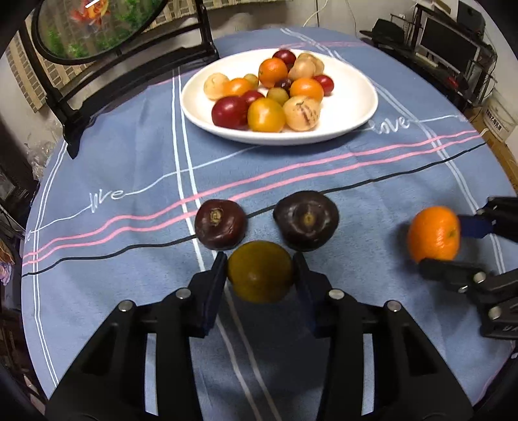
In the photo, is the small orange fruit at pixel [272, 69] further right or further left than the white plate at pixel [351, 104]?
Left.
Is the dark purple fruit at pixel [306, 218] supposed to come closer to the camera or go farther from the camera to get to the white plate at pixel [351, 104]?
Farther.
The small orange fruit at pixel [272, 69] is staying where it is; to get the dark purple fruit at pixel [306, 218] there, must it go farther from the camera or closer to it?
Farther.
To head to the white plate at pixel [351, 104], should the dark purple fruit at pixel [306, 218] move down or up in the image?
Up.
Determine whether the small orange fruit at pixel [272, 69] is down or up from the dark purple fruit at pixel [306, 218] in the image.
Up.
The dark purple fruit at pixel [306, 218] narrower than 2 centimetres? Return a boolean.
False
